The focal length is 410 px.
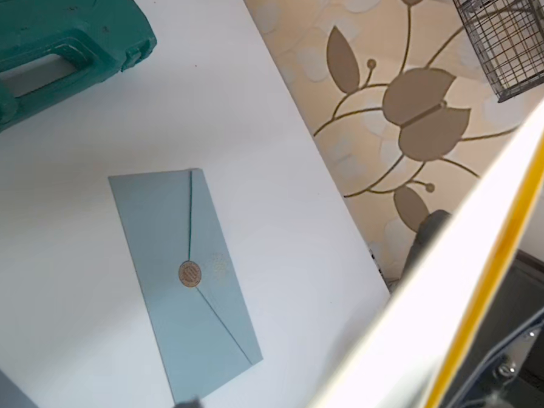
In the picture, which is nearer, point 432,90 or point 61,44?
point 61,44

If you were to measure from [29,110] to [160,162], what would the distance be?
133 mm

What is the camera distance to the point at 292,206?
60.6 centimetres

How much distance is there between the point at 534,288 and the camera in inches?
6.70

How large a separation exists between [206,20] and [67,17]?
0.254 m

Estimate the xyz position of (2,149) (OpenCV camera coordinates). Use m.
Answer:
(-0.214, -0.042, 0.375)

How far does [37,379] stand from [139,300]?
93mm

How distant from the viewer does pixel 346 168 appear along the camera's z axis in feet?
2.549

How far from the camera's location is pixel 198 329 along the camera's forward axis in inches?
17.21

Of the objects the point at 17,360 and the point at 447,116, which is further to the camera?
the point at 447,116

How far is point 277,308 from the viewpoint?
51.9cm

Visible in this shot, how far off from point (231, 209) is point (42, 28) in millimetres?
248

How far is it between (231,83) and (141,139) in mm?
184

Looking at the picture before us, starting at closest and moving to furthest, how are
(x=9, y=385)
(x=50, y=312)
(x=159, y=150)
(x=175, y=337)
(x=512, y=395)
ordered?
(x=512, y=395) < (x=9, y=385) < (x=50, y=312) < (x=175, y=337) < (x=159, y=150)

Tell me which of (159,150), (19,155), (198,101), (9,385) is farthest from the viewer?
(198,101)

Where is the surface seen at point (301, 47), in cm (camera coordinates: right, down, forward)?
(6.0, -27.4, 75.3)

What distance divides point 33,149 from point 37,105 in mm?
39

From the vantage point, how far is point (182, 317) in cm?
43.0

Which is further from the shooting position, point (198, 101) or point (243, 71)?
point (243, 71)

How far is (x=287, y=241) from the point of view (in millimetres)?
572

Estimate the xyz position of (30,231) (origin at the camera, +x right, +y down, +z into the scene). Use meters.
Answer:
(-0.189, 0.020, 0.369)

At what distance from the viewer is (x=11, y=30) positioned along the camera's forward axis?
35.6cm

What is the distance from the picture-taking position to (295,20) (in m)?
0.745
